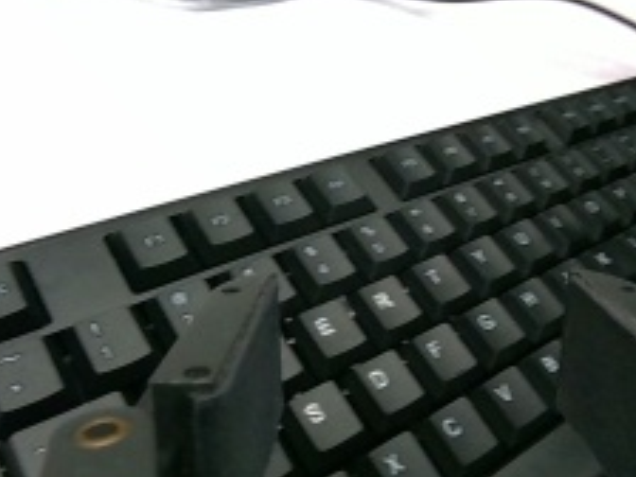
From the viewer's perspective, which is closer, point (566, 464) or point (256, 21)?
point (566, 464)

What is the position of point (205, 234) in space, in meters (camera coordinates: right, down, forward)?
(-0.029, -0.001, 0.164)

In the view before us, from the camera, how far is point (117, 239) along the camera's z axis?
0.16m

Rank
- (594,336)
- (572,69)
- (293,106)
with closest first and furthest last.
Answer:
(594,336) < (293,106) < (572,69)

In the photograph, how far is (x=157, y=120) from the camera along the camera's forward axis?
22.2 cm

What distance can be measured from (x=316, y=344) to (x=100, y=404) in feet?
0.16

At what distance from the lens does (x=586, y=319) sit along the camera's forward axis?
91 millimetres

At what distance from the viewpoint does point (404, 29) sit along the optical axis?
0.989 ft

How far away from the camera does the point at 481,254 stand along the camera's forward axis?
0.595ft

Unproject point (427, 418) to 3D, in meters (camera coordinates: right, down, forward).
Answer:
(0.027, 0.044, 0.145)

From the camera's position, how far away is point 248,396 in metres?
0.08

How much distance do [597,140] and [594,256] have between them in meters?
0.07

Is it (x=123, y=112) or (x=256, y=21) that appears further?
(x=256, y=21)

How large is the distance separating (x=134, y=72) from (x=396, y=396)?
6.24 inches

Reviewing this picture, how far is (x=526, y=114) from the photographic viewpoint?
0.785 feet

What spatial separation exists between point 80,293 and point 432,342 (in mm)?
87

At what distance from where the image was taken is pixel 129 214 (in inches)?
6.54

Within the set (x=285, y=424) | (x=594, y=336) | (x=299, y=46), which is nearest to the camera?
(x=594, y=336)

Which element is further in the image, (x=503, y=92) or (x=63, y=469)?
(x=503, y=92)

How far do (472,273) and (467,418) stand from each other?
4.7cm

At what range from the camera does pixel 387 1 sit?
0.32 meters

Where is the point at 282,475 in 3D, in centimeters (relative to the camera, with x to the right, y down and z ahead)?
(-0.7, 5.0, 12.8)

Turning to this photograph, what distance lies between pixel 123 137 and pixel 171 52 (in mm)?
53
